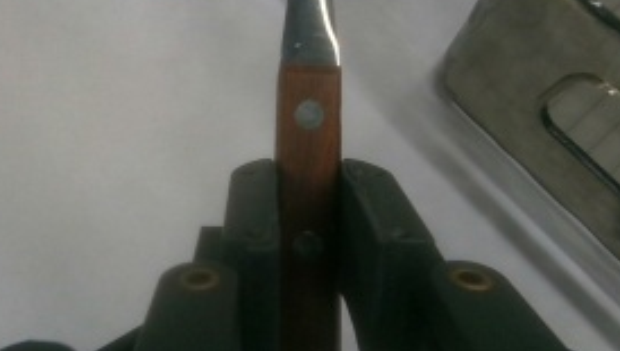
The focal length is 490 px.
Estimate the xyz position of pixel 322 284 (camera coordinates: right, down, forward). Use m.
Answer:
(0.002, 0.019, 0.088)

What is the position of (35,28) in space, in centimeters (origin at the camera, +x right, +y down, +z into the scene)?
(-11.1, -5.9, 18.7)

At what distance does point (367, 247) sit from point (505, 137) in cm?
12.1

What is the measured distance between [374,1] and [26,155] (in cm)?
14.7

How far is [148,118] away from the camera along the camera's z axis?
7.14 inches

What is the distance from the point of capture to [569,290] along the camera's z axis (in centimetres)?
17.7

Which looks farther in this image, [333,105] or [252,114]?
[252,114]

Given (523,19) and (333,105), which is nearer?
(333,105)

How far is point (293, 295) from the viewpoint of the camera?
87mm

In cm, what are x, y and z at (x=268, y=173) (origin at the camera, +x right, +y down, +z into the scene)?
(-0.8, 0.0, 8.8)

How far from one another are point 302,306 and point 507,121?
114 mm

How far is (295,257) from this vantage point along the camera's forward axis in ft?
0.286

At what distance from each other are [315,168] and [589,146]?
0.142 m

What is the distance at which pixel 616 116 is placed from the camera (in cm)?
19.0

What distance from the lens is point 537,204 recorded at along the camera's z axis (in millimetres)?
183

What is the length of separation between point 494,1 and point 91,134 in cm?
14.2

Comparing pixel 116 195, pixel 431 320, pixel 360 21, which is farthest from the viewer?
pixel 360 21

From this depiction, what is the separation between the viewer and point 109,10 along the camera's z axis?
7.49 inches

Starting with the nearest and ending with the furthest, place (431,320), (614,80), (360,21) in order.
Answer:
(431,320) < (614,80) < (360,21)

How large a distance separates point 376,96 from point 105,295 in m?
0.122

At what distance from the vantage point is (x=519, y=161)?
0.601 feet

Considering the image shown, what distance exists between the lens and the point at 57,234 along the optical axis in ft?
0.558

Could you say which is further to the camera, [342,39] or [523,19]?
[342,39]
